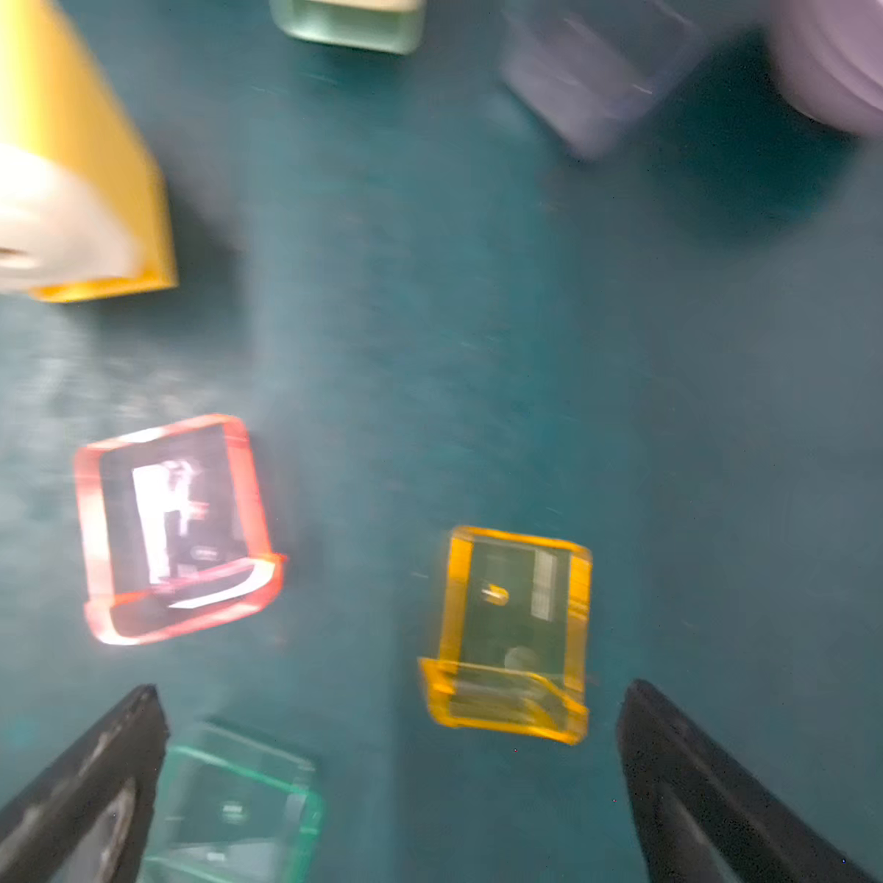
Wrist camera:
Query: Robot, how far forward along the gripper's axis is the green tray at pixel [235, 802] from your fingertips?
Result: Around 4.2 cm to go.
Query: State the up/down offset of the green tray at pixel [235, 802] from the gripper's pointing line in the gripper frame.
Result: Jog 10.6 cm down.
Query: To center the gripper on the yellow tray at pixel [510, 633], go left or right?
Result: The answer is right.
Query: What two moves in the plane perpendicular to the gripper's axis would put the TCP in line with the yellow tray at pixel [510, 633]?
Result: It's 5.0 cm right and 6.7 cm down.
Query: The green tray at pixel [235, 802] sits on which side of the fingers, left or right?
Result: Left for the green tray at pixel [235, 802].
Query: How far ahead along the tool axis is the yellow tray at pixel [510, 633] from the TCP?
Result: 8.1 cm.
